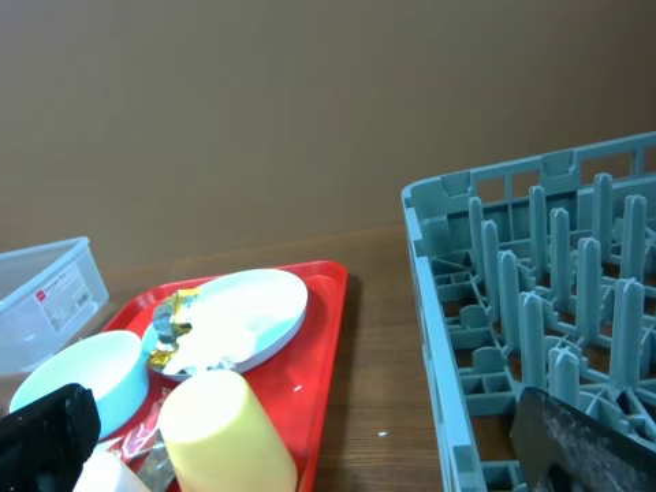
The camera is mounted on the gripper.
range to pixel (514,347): 34.4 cm
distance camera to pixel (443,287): 42.9 cm
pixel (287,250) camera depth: 63.5 cm
